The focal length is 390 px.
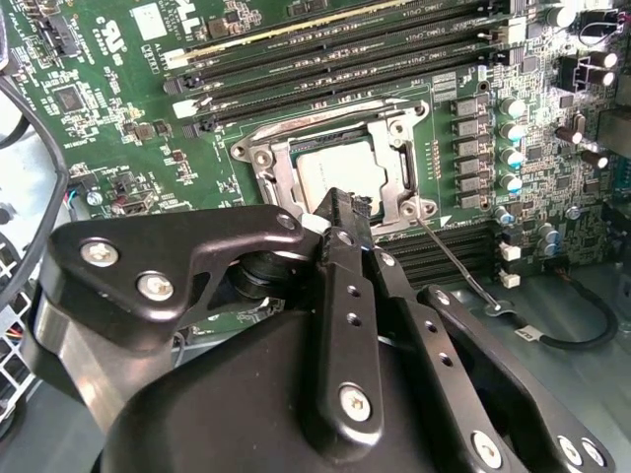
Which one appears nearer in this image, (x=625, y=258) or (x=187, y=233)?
(x=187, y=233)

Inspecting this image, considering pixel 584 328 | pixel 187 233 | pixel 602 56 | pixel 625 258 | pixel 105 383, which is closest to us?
pixel 105 383

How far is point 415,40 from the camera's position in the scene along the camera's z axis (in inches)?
7.00

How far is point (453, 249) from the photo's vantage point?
235mm

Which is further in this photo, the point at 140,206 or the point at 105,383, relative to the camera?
the point at 140,206

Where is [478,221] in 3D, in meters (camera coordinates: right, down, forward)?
(0.096, -0.008, 0.226)

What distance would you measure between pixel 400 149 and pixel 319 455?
16.8 cm

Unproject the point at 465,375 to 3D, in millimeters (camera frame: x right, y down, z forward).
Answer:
(32, 30, 83)

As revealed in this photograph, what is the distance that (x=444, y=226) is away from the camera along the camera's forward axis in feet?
0.74

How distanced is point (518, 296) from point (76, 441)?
271mm

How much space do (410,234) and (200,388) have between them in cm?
18.4

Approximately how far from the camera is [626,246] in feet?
0.73

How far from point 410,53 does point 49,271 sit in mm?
171

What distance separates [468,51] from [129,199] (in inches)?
7.32

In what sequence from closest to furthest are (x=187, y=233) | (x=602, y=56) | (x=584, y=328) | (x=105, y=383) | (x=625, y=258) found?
1. (x=105, y=383)
2. (x=187, y=233)
3. (x=602, y=56)
4. (x=584, y=328)
5. (x=625, y=258)

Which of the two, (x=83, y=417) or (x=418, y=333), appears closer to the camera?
(x=418, y=333)

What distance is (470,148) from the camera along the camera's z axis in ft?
0.65

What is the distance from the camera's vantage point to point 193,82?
0.577 feet

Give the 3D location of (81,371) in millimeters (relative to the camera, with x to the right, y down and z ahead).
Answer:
(-42, 25, 69)

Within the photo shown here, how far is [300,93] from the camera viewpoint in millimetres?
188

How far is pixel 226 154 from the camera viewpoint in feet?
0.67

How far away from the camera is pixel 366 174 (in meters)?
0.20

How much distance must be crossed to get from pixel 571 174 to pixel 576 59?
64mm
